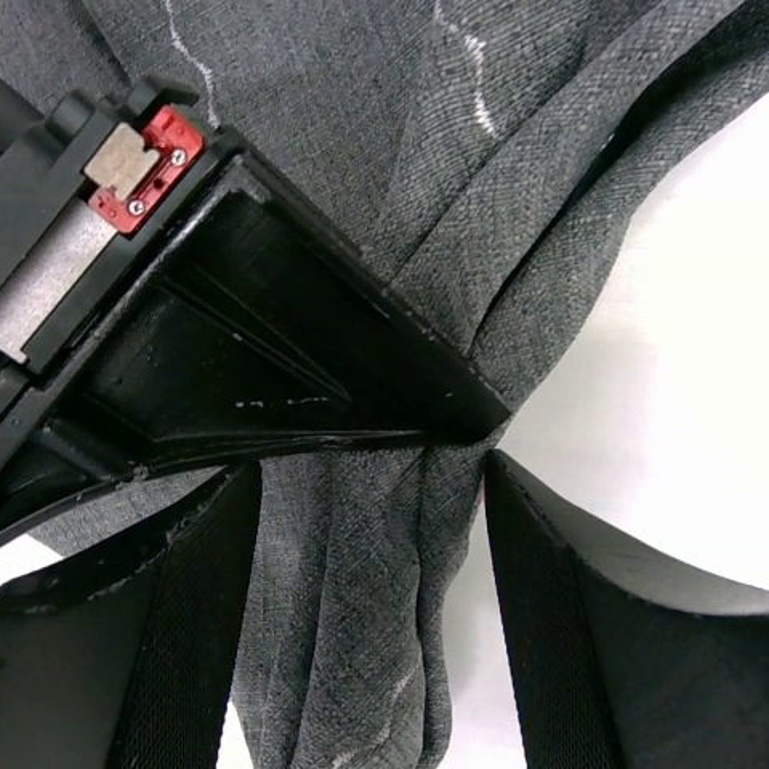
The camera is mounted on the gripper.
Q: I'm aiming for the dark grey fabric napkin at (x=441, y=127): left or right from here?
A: right
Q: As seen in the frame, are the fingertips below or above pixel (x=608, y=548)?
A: above
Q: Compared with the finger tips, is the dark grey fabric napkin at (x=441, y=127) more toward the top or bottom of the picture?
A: top
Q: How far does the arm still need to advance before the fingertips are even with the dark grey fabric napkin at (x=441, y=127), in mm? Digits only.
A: 24
